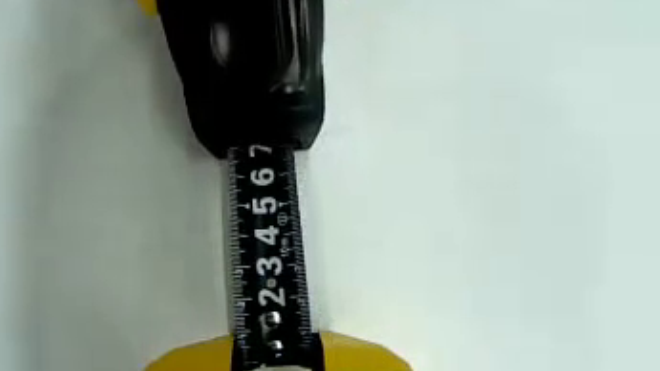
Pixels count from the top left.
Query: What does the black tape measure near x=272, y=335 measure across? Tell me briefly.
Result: Something like 2.3 centimeters.
